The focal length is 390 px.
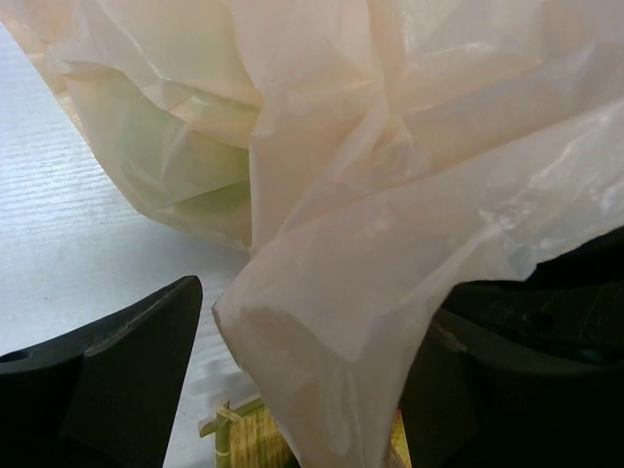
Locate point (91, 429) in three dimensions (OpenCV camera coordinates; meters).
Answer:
(-0.044, 0.039, 0.076)

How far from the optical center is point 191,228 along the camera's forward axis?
0.20 metres

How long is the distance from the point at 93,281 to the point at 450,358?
0.19 m

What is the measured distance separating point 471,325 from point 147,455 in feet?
0.30

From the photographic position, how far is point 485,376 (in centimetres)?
6.6

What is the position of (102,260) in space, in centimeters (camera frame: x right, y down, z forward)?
(-11.3, 1.4, 20.7)

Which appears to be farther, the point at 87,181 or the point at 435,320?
the point at 87,181

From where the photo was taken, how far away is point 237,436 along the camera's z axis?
22.5cm

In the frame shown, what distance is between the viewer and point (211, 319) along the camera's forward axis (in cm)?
22.9

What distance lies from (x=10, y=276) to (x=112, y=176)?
0.243 feet

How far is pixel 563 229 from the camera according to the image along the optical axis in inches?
4.81

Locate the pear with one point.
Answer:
(175, 145)

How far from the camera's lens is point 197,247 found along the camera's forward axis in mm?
223

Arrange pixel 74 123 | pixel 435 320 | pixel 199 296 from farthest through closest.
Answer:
1. pixel 74 123
2. pixel 199 296
3. pixel 435 320

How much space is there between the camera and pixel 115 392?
0.280ft

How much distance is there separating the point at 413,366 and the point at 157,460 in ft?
0.26

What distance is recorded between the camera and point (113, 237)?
0.21 meters

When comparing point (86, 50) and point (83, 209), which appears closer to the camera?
point (86, 50)
